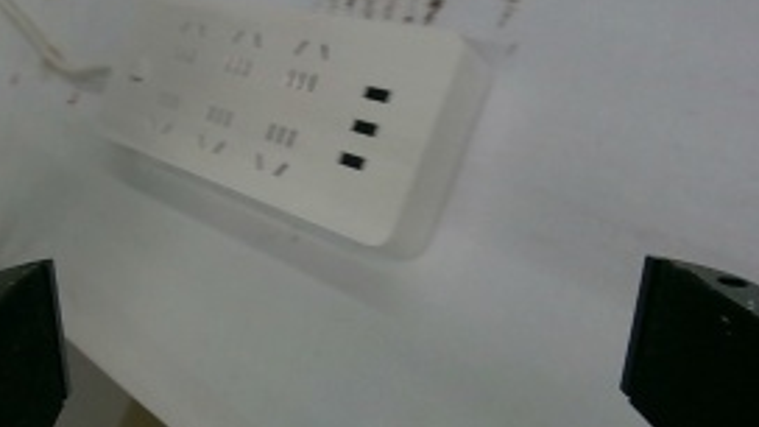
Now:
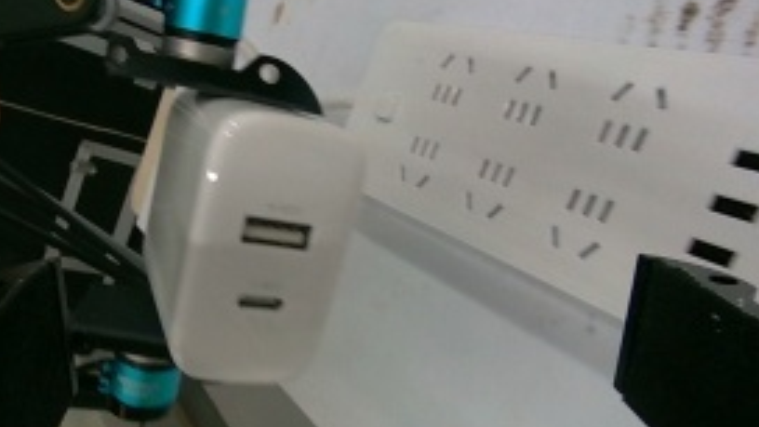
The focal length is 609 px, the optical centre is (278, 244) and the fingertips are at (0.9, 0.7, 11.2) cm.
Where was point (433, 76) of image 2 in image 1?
[175, 41]
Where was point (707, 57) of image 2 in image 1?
[352, 21]
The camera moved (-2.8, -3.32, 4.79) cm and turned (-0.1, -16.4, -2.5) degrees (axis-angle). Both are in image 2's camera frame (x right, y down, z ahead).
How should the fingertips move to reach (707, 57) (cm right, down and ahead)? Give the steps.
Match in image 1: (352, 21)
Lens distortion: small
With the camera's turn undone = (352, 21) rotated by (0.1, 16.4, 2.5) degrees = (552, 9)
Disparity in x = 552 - 707 = -155 px
Pixels from centre = 552 - 278 = 274 px
Depth = (focal length × move right - pixels from centre × move ahead) / disparity = (609 × (-2.8) - 274 × 4.79) / (-155) = (-1705.2 - 1312.46) / (-155) = -3017.66 / (-155) = 19.5 cm
Right of the camera ≈ 13.9 cm
Down from the camera ≈ -6.1 cm
Offset = (right, down, depth) - fingertips = (13.9, -6.1, 19.5) - (0.9, 0.7, 11.2) = (13.0, -6.8, 8.3) cm
If I closed now, would that point be between the fingertips? no
